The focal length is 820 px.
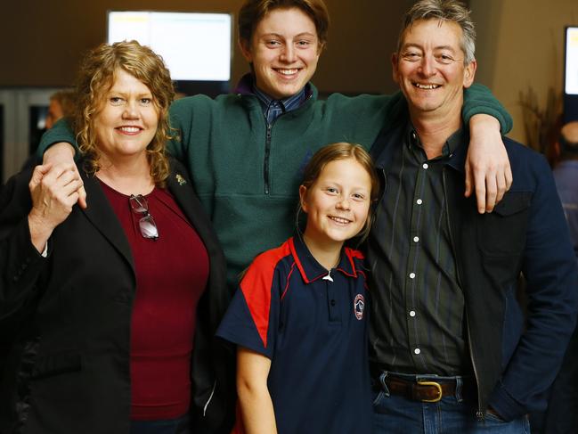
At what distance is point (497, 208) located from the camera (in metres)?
2.14

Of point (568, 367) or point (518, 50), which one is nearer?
point (568, 367)

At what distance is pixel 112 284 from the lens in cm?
205

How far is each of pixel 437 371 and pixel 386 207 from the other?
0.46 metres

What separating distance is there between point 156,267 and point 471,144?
0.88m

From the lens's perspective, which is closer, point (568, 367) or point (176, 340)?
point (176, 340)

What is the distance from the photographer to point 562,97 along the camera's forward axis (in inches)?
206

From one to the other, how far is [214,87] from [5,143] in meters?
3.58

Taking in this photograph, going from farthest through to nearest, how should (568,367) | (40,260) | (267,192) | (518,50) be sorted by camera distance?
(518,50), (568,367), (267,192), (40,260)

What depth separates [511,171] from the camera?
2.15 metres

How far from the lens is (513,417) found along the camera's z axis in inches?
85.3

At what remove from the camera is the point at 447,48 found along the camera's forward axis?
219 cm

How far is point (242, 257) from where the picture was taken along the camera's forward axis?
2.36m

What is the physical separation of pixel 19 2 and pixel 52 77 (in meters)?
0.75

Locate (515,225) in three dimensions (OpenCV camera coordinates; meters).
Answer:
(0.59, 0.02, 2.14)

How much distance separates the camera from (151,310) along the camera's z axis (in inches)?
84.3

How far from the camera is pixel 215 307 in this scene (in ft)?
7.38

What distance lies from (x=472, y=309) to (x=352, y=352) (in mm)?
335

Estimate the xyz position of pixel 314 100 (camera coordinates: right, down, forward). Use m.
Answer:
(0.08, -0.36, 2.53)

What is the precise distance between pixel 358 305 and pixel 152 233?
583 millimetres

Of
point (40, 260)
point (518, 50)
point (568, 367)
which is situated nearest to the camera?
point (40, 260)

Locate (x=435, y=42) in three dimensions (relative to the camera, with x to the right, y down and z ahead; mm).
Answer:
(389, -465, 2189)

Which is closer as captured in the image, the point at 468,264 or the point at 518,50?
the point at 468,264
